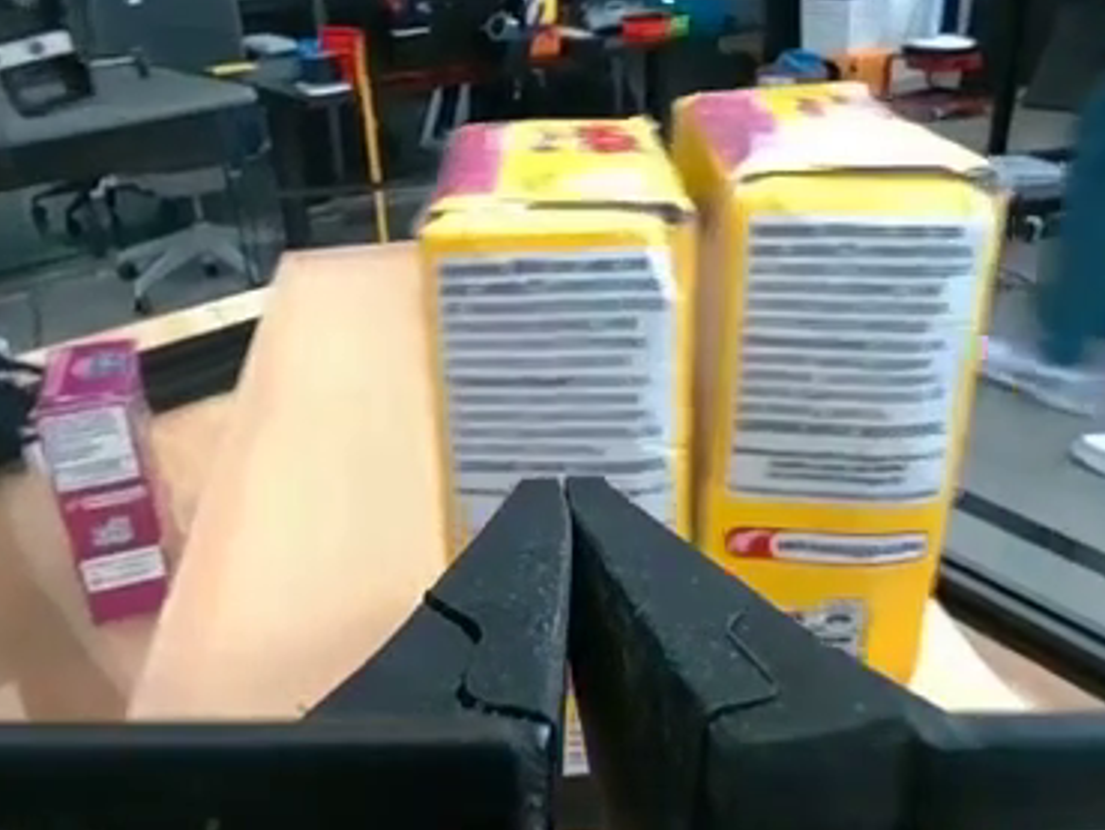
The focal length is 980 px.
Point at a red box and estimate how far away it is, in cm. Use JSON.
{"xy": [91, 409], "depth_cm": 43.9}
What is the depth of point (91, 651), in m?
0.465
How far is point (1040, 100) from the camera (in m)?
3.992
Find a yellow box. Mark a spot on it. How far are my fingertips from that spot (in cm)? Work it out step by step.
Where the fingertips would meet: at (576, 513), depth ≈ 10.9 cm
Yellow box: at (851, 208), depth ≈ 14.4 cm
Forward = object depth - fingertip depth = 14.4 - 10.9 = 3.5 cm
Right of the fingertips ≈ 4.4 cm
Down from the fingertips ≈ -3.9 cm
Total distance = sqrt(forward^2 + right^2 + down^2) = sqrt(3.5^2 + 4.4^2 + (-3.9)^2) = 6.8 cm
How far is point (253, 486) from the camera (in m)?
0.311
